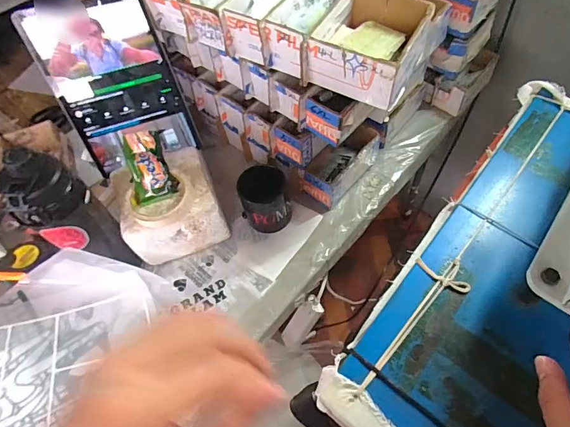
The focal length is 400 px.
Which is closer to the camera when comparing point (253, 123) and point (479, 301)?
point (479, 301)

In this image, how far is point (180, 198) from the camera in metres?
0.63

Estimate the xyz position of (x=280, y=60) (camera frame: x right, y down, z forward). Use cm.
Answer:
(-0.3, -21.8, 56.7)

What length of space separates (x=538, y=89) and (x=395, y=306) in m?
0.46

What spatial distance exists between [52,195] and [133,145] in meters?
0.14

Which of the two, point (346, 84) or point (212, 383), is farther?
point (346, 84)

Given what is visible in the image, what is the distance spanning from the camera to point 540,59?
2.583ft

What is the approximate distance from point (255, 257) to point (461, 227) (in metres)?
0.35

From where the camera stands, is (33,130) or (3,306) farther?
(33,130)

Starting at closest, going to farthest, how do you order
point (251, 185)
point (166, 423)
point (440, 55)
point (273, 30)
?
point (166, 423), point (273, 30), point (251, 185), point (440, 55)

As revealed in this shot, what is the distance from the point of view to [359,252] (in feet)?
4.51

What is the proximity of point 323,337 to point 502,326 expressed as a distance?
17.50 inches

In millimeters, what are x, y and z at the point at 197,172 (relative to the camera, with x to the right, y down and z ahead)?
(-135, -66, 668)

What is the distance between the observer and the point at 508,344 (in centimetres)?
41.0

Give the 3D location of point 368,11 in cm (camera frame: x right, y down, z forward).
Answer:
(12.9, -30.8, 58.4)

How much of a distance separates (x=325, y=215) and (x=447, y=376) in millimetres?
383

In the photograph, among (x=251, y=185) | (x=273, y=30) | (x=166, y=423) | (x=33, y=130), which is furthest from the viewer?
(x=33, y=130)

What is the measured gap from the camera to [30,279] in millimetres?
687

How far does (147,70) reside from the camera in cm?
65.1

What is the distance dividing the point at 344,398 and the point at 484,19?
29.32 inches

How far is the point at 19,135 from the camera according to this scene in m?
0.83

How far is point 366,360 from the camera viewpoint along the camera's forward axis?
1.364 feet

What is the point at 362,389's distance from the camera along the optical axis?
400 millimetres
